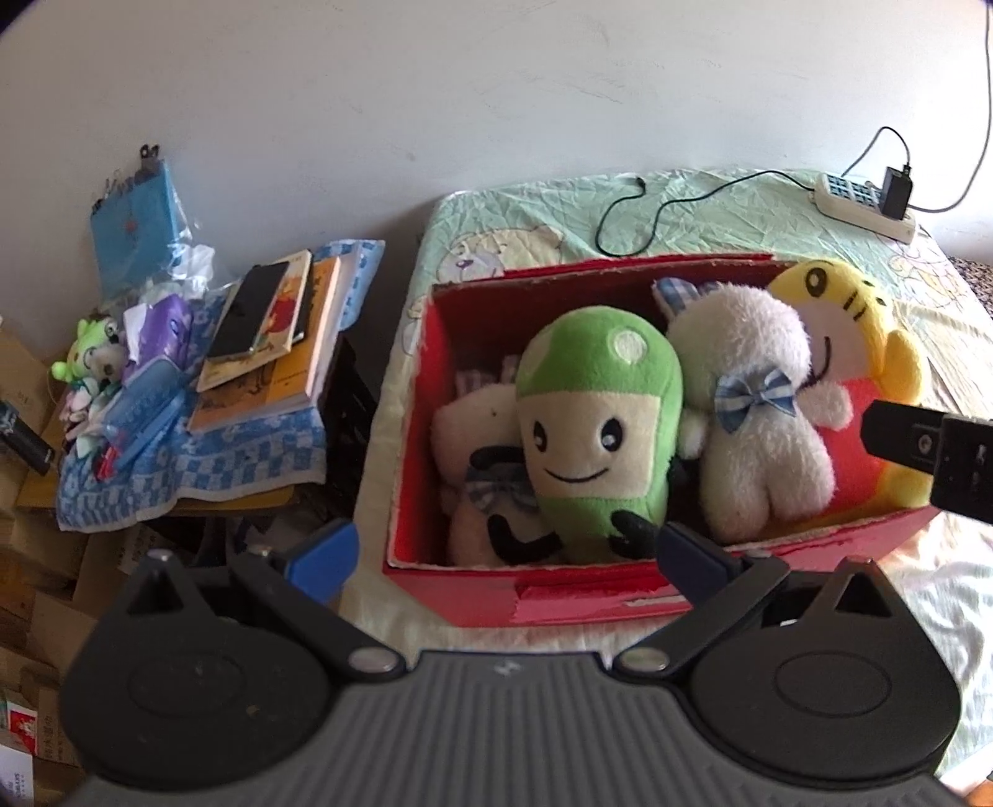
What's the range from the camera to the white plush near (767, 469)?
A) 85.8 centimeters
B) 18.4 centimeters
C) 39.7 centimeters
B

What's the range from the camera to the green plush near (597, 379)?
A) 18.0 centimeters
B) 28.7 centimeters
A

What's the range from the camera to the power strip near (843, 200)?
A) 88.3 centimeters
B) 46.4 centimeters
B

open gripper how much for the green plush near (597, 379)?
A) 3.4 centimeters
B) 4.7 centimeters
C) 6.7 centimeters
C

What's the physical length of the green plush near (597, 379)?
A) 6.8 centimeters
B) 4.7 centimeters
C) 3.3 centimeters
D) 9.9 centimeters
D

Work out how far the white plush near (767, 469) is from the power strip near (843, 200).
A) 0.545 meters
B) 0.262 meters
A

